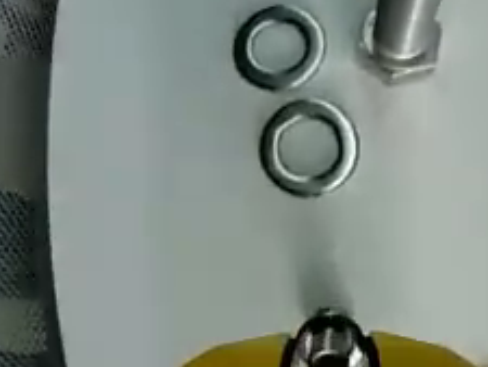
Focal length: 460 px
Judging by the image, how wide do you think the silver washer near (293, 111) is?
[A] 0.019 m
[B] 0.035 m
B
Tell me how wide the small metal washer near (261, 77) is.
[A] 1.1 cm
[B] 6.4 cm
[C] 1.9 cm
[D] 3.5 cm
D
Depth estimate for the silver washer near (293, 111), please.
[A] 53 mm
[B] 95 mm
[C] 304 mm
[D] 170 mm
D
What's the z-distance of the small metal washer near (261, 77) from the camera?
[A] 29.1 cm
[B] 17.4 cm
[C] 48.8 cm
B
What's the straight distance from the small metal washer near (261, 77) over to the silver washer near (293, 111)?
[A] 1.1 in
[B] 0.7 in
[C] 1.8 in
B
